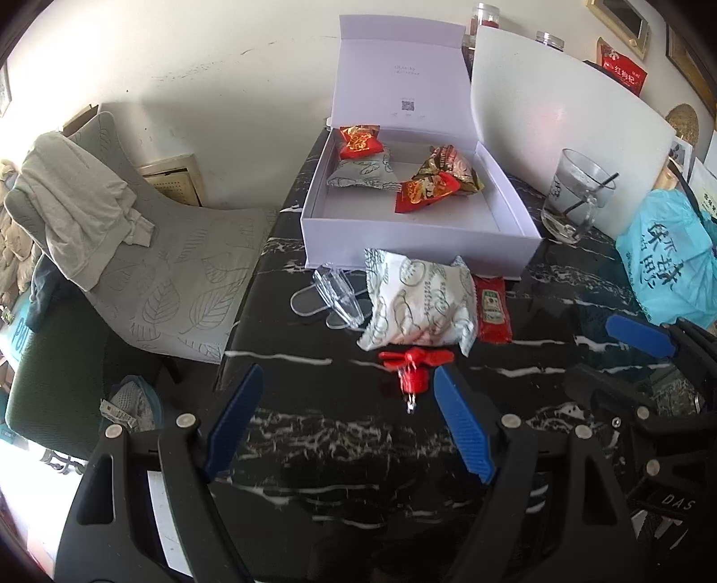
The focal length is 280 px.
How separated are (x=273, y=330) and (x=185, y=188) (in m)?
0.81

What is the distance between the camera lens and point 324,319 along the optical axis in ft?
0.76

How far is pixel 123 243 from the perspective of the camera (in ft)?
1.82

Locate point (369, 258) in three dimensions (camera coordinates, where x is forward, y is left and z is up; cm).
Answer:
(23.5, -1.6, 2.5)

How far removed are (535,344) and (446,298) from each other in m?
0.12

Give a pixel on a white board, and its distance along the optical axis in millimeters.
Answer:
[560, 126], 266 millimeters

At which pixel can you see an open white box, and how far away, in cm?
(417, 245), 23.1 cm

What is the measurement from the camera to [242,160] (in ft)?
2.29

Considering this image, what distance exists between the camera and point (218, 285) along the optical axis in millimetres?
616

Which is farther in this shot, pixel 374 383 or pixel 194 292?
pixel 194 292

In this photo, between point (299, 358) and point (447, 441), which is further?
point (299, 358)

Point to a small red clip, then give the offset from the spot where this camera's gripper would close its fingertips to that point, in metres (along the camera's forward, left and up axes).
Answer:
[415, 368], offset (0.055, -0.046, -0.022)

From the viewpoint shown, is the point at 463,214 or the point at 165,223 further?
the point at 165,223

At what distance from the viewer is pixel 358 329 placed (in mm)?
227

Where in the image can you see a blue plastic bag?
(668, 265)

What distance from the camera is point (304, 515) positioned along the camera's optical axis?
0.14m

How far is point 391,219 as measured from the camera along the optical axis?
0.30 metres

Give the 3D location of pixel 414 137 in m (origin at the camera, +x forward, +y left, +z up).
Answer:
(0.352, -0.094, 0.219)

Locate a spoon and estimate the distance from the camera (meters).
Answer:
[576,202], 0.240 meters

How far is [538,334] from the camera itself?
216 mm

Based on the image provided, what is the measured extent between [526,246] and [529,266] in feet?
0.22

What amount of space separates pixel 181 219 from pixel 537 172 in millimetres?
917

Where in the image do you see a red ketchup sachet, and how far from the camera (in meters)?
(492,310), 0.226 meters
